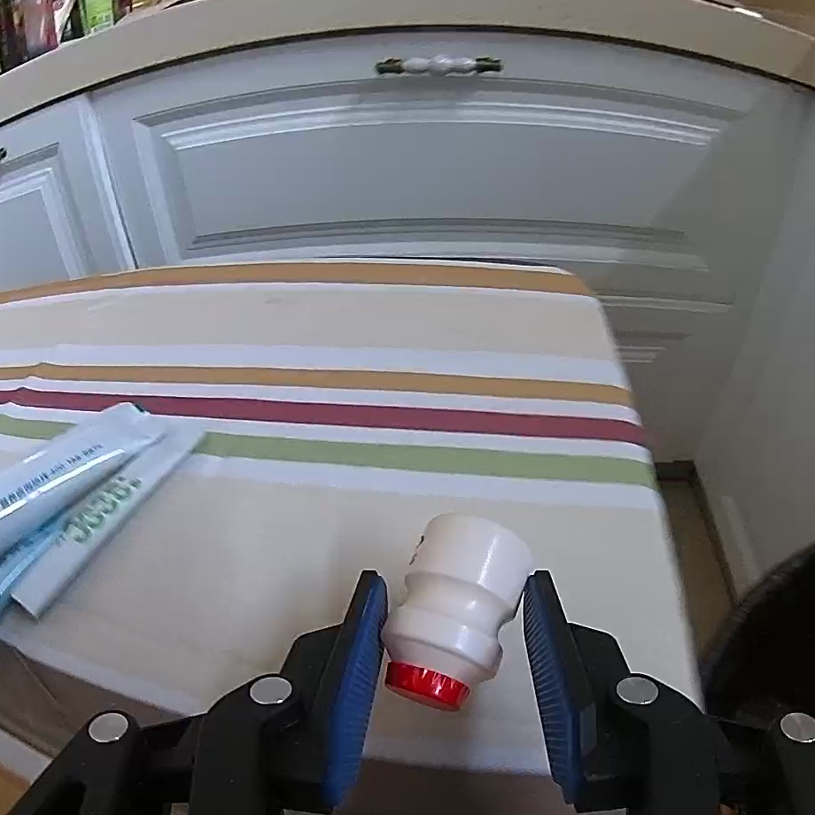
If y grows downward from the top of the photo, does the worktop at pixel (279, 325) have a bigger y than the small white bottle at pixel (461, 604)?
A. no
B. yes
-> A. no
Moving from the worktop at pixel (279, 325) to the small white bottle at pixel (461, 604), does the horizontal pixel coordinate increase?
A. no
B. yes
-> B. yes
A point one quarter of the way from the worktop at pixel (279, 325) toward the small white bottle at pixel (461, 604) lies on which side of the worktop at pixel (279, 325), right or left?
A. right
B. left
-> A. right
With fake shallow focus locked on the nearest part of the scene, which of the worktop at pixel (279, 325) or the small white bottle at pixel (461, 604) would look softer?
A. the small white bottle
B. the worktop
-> B. the worktop
